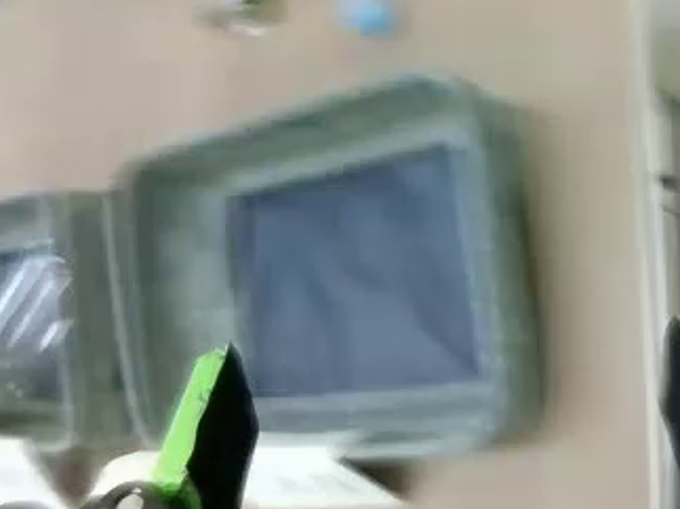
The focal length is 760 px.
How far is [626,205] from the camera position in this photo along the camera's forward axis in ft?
1.52

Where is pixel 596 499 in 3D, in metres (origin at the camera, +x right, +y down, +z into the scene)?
(0.158, 0.159, 0.453)

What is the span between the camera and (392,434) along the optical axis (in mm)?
499

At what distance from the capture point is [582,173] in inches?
18.92

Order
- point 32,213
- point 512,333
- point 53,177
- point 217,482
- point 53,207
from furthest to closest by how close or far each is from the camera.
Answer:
point 53,177 → point 32,213 → point 53,207 → point 512,333 → point 217,482

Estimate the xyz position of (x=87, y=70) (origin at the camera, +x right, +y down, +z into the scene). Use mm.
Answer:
(-271, -189, 771)

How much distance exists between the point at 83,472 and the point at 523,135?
1.669 feet

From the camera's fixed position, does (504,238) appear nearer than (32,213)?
Yes

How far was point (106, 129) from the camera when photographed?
2.422ft

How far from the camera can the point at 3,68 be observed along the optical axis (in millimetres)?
869

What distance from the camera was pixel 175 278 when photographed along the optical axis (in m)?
0.60

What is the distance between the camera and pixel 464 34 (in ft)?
1.76

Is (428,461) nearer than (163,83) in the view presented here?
Yes

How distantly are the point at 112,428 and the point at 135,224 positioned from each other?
185mm

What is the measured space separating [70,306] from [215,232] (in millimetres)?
134

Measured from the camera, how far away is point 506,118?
19.15 inches

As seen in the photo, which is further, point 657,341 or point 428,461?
point 428,461

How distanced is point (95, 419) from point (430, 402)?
28.4cm

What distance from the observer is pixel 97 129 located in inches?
29.35

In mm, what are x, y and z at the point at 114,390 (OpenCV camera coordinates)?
(-193, 117, 634)

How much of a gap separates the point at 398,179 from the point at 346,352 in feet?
0.43

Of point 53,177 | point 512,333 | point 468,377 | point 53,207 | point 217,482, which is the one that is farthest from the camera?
point 53,177

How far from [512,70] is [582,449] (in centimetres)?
26.1
